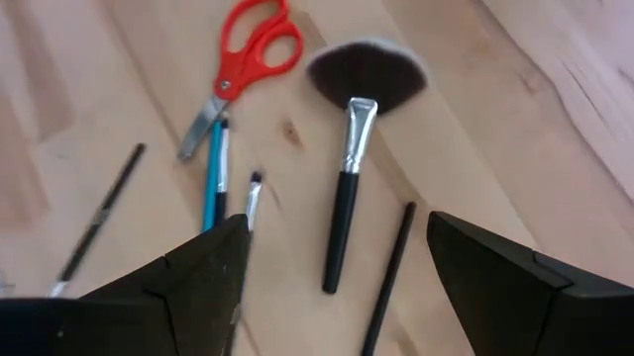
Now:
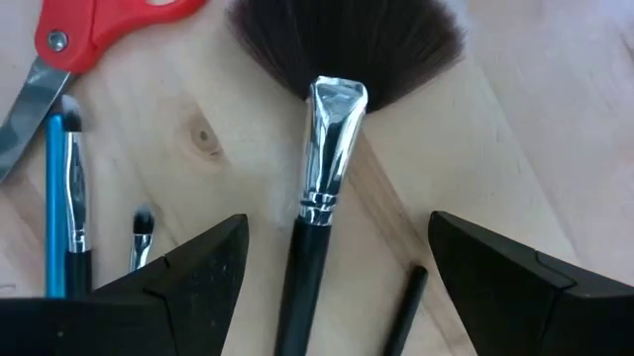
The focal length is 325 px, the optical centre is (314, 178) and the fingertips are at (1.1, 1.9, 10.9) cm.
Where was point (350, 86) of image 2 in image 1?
[368, 101]
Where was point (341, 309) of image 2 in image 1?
[364, 228]
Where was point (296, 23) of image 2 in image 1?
[341, 72]
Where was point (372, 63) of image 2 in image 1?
[380, 89]
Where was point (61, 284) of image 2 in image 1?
[213, 210]
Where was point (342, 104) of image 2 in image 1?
[364, 111]
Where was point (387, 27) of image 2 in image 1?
[386, 72]
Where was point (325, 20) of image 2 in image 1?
[355, 71]
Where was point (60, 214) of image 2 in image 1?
[215, 171]
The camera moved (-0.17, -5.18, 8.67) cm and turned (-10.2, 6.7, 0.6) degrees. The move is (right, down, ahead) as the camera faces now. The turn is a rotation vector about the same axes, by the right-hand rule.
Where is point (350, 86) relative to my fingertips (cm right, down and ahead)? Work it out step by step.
Match in image 1: (368, 101)
Lens distortion: small
Without the rotation = (368, 101) rotated by (10.2, -6.7, -0.6) degrees = (330, 37)
Disparity in y = 37 - 86 = -49 px
Pixels from centre = 37 - 178 = -141 px
Depth = (focal length * move down - pixels from centre * move ahead) / disparity = (325 * (-5.18) - (-141) * 8.67) / (-49) = (-1683.5 - (-1222.47)) / (-49) = -461.03 / (-49) = 9.4 cm
Right of the camera = (x - centre x) * depth / focal length = (350 - 314) * 9.4 / 325 = 1.0 cm
Down from the camera = (y - centre y) * depth / focal length = (86 - 178) * 9.4 / 325 = -2.7 cm
From the fingertips = (right, down, depth) - fingertips = (1.0, -2.7, 9.4) - (1.1, 1.9, 10.9) = (-0.1, -4.6, -1.5) cm
Between the fingers? no
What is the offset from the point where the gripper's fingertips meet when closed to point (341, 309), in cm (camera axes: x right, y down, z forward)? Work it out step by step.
Match in image 1: (364, 228)
Lens distortion: small
Without the rotation = (364, 228) rotated by (10.2, -6.7, -0.6) degrees = (325, 169)
Disparity in y = 169 - 309 = -140 px
Pixels from centre = 169 - 178 = -9 px
Depth = (focal length * move down - pixels from centre * move ahead) / disparity = (325 * (-5.18) - (-9) * 8.67) / (-140) = (-1683.5 - (-78.03)) / (-140) = -1605.47 / (-140) = 11.5 cm
Right of the camera = (x - centre x) * depth / focal length = (341 - 314) * 11.5 / 325 = 1.0 cm
Down from the camera = (y - centre y) * depth / focal length = (309 - 178) * 11.5 / 325 = 4.6 cm
From the fingertips = (right, down, depth) - fingertips = (1.0, 4.6, 11.5) - (1.1, 1.9, 10.9) = (-0.1, 2.7, 0.6) cm
Between the fingers? no
